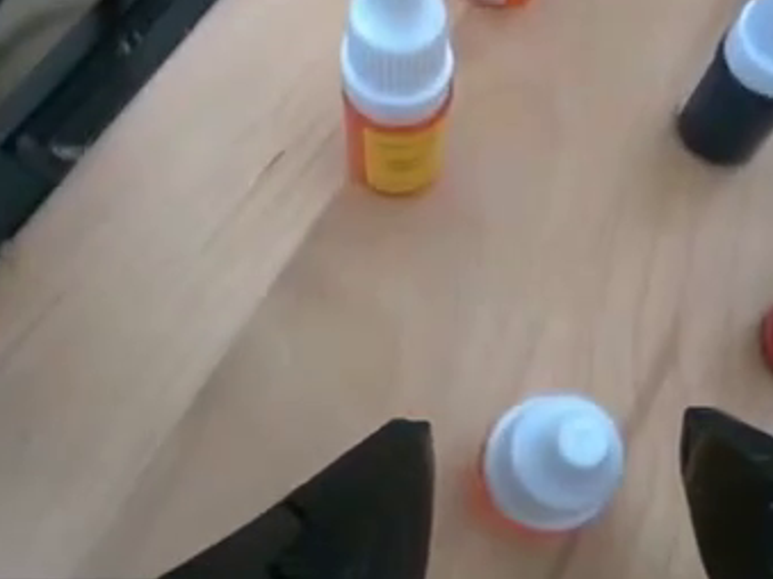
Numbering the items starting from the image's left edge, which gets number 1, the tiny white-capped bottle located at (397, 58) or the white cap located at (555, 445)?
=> The tiny white-capped bottle
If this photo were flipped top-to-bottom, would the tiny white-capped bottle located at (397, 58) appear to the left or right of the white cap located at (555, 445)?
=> Left
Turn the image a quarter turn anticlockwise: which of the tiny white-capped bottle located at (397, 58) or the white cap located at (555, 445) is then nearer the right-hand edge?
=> The white cap
